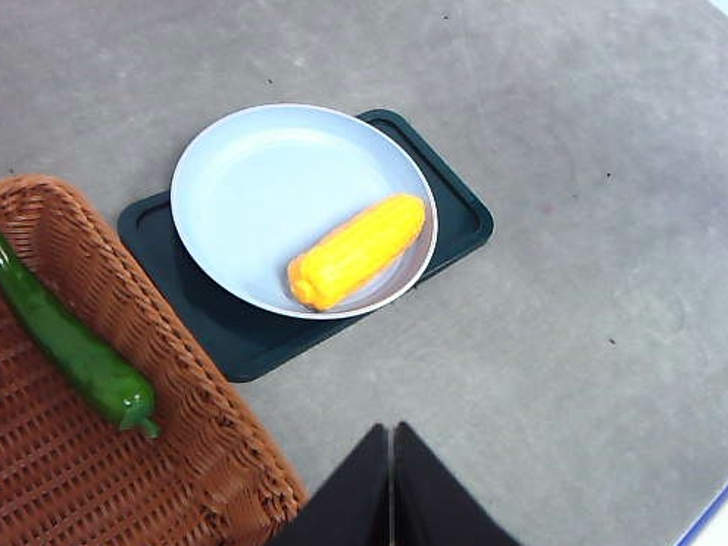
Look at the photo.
The green pepper sits 41 cm from the camera.
When the basket and the corn are compared by distance to the camera, the closer is the basket.
The corn is roughly 5 cm across.
The actual distance between the corn at [359, 249] and the basket at [44, 517] is close to 26 cm.
